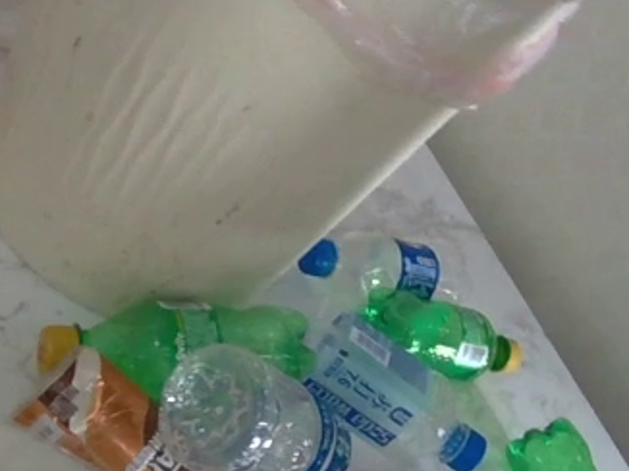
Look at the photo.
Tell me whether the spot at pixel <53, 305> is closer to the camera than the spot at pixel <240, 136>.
No
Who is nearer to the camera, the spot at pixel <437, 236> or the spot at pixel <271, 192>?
The spot at pixel <271, 192>
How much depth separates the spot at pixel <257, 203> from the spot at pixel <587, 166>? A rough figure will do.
0.42 metres
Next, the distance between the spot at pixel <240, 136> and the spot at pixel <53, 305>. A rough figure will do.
0.17 metres
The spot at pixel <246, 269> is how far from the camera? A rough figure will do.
0.45 metres
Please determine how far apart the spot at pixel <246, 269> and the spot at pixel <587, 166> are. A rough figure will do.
0.51 metres
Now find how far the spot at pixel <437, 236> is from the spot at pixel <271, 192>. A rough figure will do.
0.41 metres
